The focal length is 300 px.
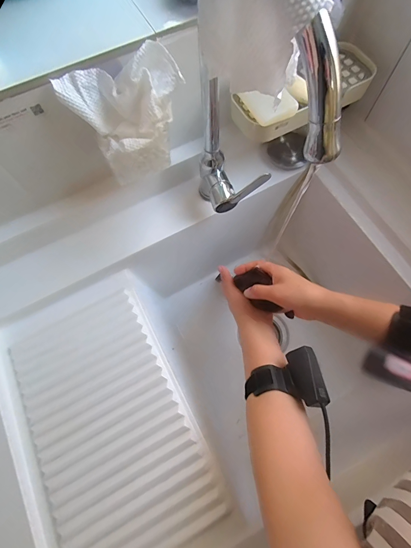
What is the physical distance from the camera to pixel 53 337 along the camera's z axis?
49.3 centimetres

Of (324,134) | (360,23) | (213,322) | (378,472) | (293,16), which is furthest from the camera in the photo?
(213,322)

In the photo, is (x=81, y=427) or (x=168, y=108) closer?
(x=168, y=108)

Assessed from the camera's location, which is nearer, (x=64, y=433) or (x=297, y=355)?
(x=297, y=355)

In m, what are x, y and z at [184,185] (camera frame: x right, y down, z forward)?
(-0.038, -0.162, 0.542)

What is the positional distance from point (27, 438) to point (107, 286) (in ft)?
0.811

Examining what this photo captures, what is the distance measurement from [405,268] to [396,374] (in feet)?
0.670

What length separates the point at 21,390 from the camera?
0.454m

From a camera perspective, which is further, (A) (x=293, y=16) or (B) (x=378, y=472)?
(B) (x=378, y=472)

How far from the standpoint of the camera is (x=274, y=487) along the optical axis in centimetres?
28.1

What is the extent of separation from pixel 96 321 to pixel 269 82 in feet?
1.406

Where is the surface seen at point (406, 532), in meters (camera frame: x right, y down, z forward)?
(0.132, 0.171, 0.196)

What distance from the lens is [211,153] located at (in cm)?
44.3

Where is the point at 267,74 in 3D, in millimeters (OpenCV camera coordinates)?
(52, -166, 247)

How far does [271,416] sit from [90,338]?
0.318 metres

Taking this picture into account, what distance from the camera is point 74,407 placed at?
454mm

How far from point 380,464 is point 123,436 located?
0.363 meters

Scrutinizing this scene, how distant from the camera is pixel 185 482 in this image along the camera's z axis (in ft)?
1.343

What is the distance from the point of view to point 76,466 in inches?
16.48

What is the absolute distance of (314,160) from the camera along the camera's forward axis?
0.806 ft

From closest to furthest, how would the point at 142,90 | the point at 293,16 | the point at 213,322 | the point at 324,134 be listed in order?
1. the point at 293,16
2. the point at 324,134
3. the point at 142,90
4. the point at 213,322

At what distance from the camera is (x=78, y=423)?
1.456 feet

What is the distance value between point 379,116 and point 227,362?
547 mm
